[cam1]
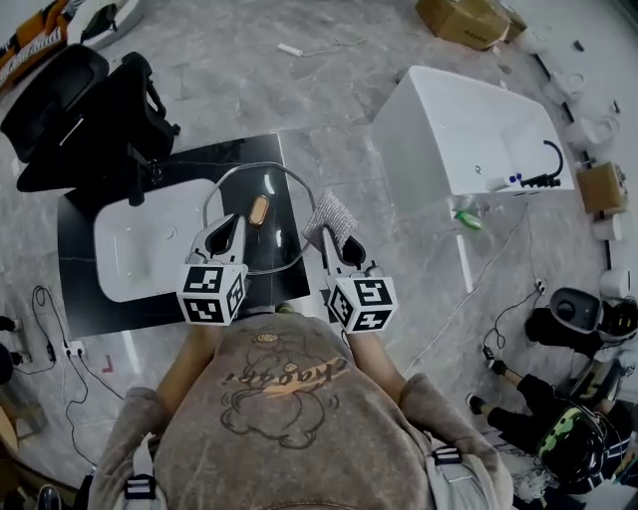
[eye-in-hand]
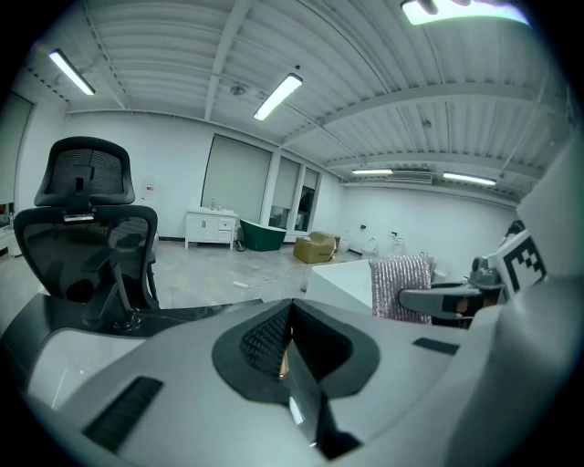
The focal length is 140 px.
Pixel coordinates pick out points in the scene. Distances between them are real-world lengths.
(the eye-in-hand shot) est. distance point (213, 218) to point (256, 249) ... 1.15 m
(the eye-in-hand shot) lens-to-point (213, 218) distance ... 2.50 m
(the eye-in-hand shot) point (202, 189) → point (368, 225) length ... 5.00 m
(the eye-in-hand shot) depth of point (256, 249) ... 3.08 m
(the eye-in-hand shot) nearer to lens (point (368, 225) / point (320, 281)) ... point (320, 281)
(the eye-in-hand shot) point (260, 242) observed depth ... 3.04 m
